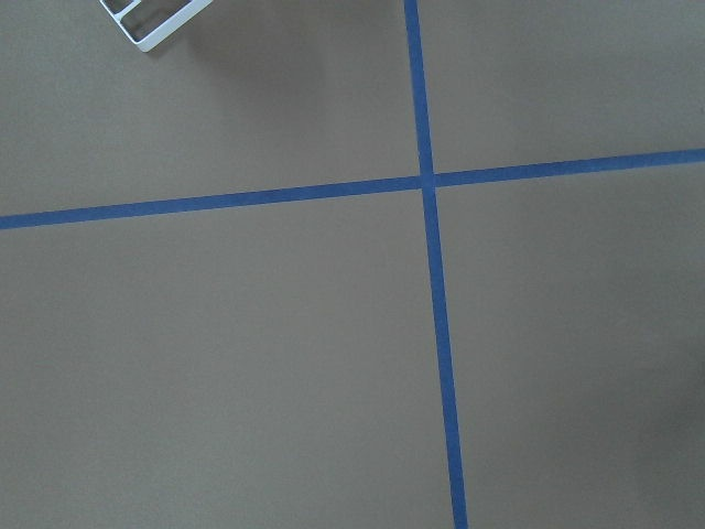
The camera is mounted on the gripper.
camera range to the spot at pixel (40, 117):
388mm
camera-to-spot at pixel (424, 254) distance:
377mm
the spot at pixel (453, 72) distance from lens:
378mm
